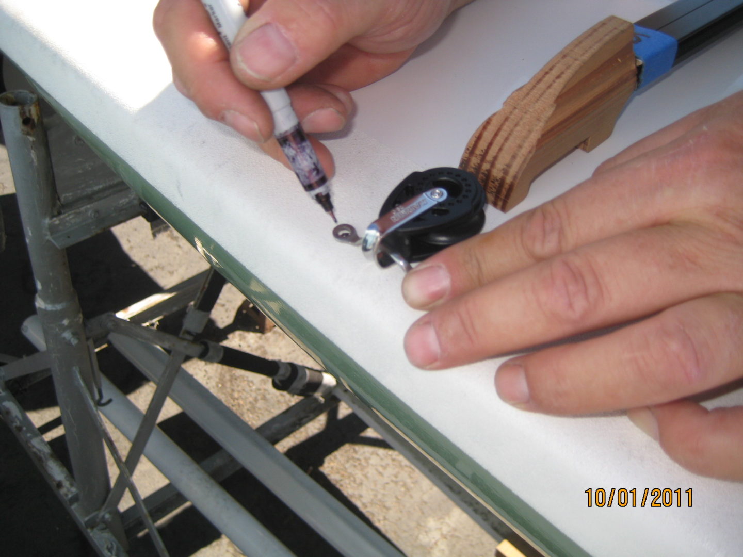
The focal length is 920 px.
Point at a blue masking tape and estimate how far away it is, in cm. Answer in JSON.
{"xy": [653, 53], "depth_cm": 27.8}
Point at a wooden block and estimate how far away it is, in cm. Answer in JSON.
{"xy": [554, 112], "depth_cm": 25.1}
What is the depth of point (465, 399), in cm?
22.5
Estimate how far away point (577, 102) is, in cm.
25.6
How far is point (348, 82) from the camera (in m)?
0.297
